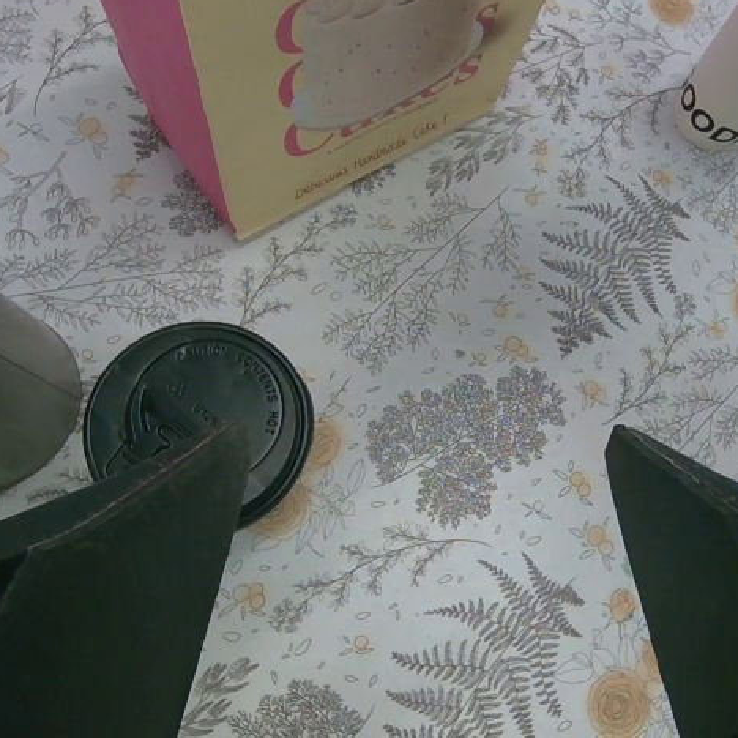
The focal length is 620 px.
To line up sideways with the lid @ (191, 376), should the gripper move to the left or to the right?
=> left
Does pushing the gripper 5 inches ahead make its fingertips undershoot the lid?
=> no
